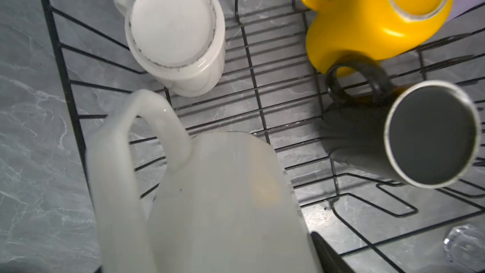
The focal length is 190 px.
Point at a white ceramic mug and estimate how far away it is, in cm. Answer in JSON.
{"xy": [172, 11], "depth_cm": 15.5}
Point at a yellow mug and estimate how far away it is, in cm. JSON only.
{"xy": [387, 10], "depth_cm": 14.4}
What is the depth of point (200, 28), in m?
0.156
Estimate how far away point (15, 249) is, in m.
0.253
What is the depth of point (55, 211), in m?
0.255
